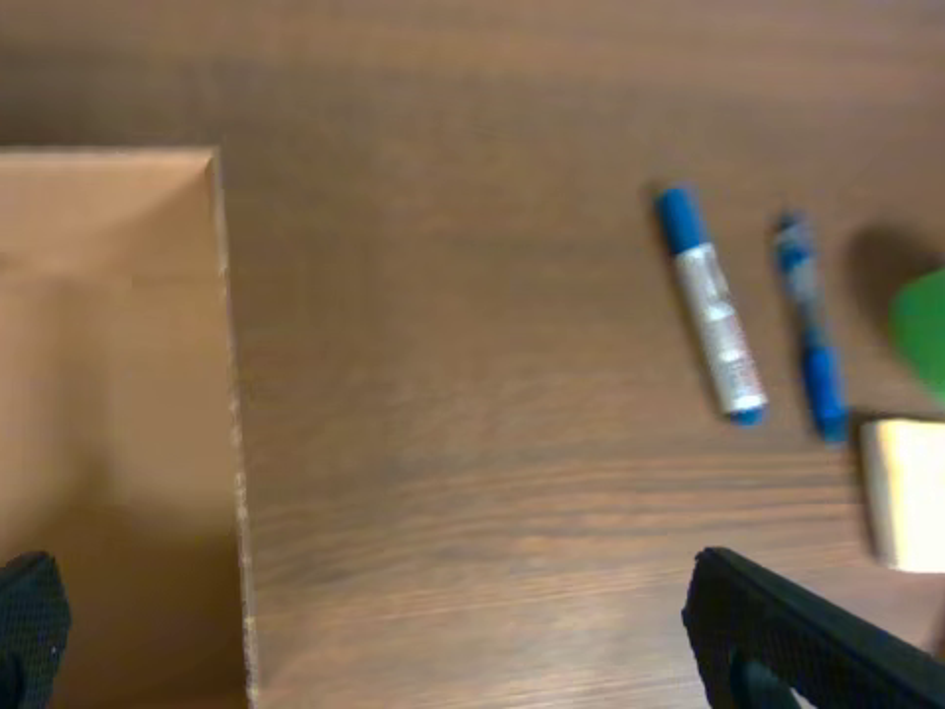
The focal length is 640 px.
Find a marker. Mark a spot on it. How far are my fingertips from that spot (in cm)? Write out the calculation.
Where the fingertips would meet: pixel (379, 582), depth: about 9.5 cm
Marker: pixel (701, 276), depth: about 35.6 cm
Forward = object depth - fingertip depth = 35.6 - 9.5 = 26.1 cm
Right of the fingertips: about 17.7 cm
Down from the fingertips: about -7.8 cm
Distance = sqrt(forward^2 + right^2 + down^2) = sqrt(26.1^2 + 17.7^2 + (-7.8)^2) = 32.5 cm
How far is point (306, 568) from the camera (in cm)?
28.3
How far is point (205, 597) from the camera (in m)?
0.272
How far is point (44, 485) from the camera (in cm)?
27.0
